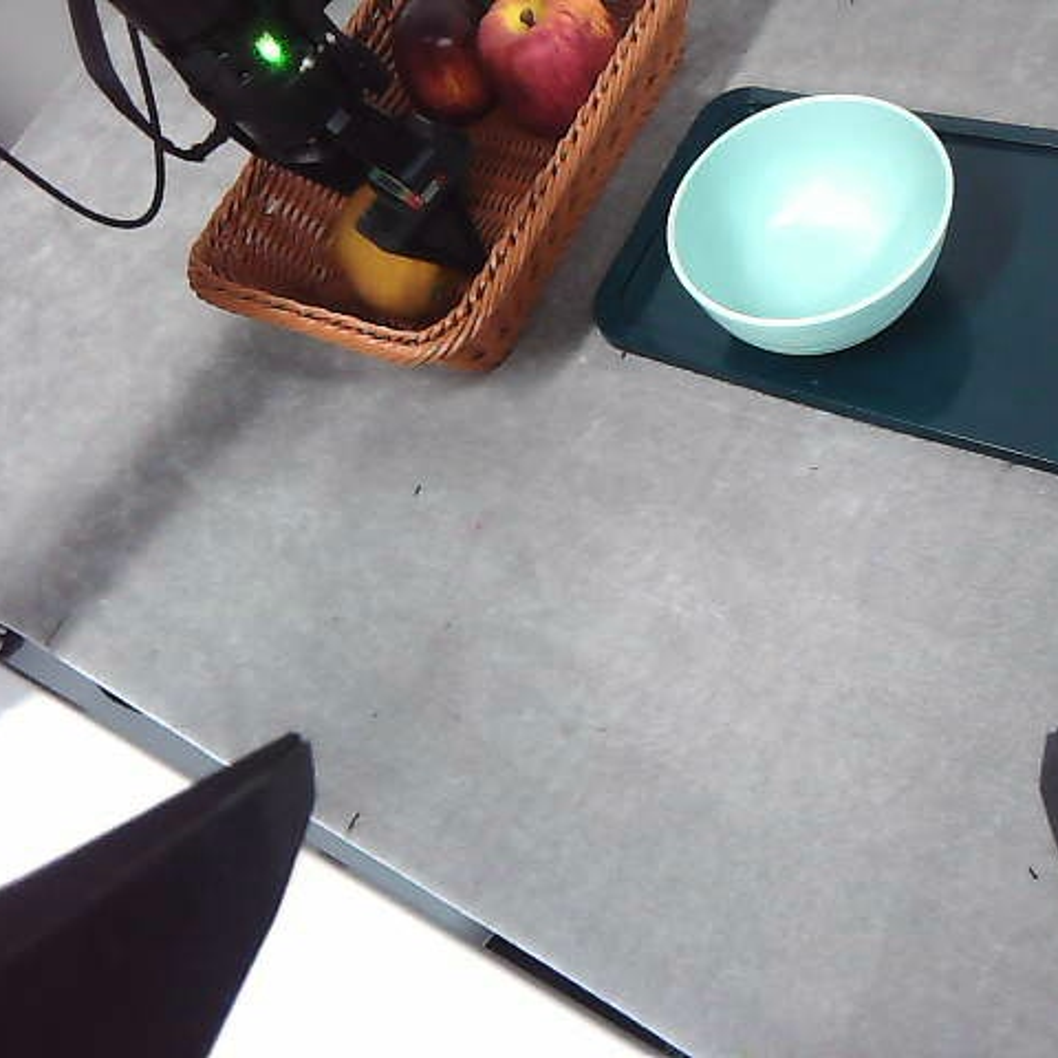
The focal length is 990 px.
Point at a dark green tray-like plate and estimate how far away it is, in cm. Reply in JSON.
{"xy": [1043, 353], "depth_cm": 42.0}
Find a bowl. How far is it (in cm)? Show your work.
Location: (807, 219)
Edge pixels: (715, 320), (916, 119)
Span in pixels = √((916 − 715)² + (320 − 119)²) = 284 px
True span ≈ 12.4 cm
Depth = focal length × true span / span in pixels = 990 × 12.4 / 284 = 43.2 cm
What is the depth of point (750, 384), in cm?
46.0
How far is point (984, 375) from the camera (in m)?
0.425
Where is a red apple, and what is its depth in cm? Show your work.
Location: (543, 49)
Edge pixels: (486, 68), (602, 68)
Span in pixels = 602 − 486 = 116 px
True span ≈ 6.0 cm
Depth = focal length × true span / span in pixels = 990 × 6.0 / 116 = 51.2 cm
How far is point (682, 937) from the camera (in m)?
0.370
